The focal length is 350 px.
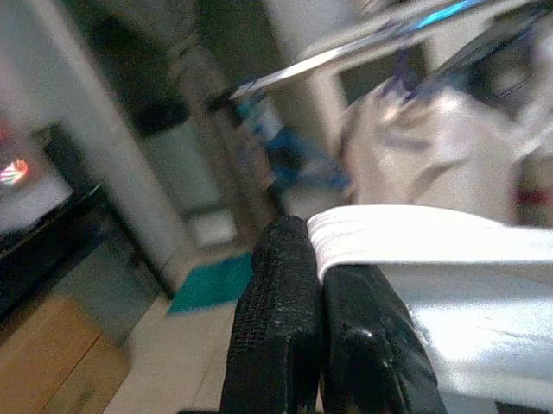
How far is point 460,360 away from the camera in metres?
0.080

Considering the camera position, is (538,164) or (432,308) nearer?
(432,308)

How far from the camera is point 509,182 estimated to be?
1.396ft

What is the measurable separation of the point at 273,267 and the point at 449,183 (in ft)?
1.592

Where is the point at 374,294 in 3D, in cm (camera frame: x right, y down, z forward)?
(1.7, 1.6, 6.4)

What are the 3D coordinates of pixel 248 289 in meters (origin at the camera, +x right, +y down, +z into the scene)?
(-0.006, 0.016, 0.069)

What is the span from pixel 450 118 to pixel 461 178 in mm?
83

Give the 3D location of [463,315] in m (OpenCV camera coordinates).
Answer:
(0.044, 0.026, 0.084)

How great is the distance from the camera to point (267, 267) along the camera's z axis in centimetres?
7.0

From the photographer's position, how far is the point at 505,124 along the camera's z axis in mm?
408

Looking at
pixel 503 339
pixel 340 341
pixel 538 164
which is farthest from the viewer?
pixel 538 164

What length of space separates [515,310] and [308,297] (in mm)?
53

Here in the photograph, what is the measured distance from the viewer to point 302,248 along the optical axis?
76 mm

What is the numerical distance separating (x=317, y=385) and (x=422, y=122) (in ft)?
1.638

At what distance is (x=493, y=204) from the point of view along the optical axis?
453 mm

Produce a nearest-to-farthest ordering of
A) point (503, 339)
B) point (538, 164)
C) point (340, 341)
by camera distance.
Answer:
point (340, 341) < point (503, 339) < point (538, 164)

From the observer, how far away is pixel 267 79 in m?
0.529

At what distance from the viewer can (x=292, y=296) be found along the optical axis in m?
0.063

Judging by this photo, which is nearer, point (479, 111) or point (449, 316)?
point (449, 316)

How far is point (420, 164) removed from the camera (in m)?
0.517

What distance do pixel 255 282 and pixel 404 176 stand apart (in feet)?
1.749

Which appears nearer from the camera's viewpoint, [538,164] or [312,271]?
[312,271]

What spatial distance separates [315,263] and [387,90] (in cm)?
53.3
